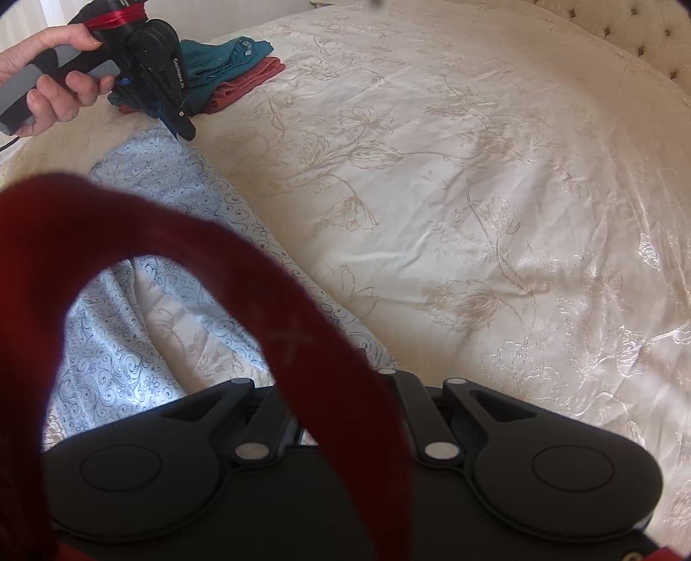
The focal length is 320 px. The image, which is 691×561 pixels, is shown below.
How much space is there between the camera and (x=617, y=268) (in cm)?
25.4

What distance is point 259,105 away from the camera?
16.24 inches

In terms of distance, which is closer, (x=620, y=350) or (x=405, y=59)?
(x=620, y=350)

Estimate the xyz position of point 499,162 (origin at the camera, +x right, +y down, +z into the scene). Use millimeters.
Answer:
(177, -144, 333)

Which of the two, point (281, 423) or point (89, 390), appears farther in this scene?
point (89, 390)

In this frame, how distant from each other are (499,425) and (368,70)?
568 mm

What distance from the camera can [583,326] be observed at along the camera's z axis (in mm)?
225

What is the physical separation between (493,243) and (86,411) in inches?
15.48

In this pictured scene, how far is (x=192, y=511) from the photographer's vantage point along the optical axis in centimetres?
3.8

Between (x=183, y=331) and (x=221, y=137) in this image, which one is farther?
(x=221, y=137)

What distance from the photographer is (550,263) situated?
0.26 metres

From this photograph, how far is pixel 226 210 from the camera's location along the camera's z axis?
0.29 m

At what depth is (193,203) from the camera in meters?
0.31

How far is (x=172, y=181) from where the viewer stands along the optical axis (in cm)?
32.7

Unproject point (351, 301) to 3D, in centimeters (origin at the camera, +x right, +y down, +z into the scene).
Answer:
(0.2, 1.4, 24.7)

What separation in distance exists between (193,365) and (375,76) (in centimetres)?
49.2

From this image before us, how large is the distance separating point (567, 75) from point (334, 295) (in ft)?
2.67
